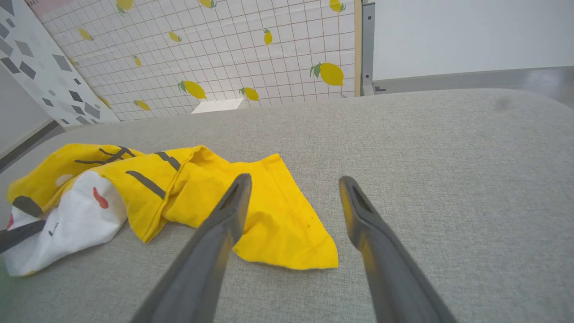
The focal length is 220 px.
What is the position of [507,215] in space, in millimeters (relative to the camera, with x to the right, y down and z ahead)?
(179, 44, 175)

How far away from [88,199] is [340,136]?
0.942ft

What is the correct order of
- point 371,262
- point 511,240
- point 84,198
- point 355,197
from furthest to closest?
point 84,198 > point 511,240 > point 355,197 > point 371,262

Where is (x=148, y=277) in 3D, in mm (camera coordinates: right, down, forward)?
(-124, 104, 193)

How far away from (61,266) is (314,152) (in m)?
0.299

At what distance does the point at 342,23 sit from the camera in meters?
0.681

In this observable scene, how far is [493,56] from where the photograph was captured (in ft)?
2.649

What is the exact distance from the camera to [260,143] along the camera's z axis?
0.993ft

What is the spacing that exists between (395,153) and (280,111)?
0.200 m

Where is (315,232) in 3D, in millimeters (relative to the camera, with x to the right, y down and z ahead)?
(24, 61, 190)

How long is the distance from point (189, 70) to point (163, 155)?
81.1 cm

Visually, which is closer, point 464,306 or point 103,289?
point 464,306

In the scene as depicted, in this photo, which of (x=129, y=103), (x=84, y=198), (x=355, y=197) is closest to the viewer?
(x=355, y=197)

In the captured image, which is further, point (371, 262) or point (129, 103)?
point (129, 103)

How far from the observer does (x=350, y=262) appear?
17.0cm

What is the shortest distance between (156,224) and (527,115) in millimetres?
441

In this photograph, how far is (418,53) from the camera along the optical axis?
85.3 cm

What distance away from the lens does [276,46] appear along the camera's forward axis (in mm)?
770

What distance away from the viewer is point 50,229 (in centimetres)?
22.9

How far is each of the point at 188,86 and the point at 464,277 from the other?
3.467 ft

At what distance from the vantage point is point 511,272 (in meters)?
0.147

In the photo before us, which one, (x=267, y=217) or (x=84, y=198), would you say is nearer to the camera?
(x=267, y=217)

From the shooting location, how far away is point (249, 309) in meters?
0.163
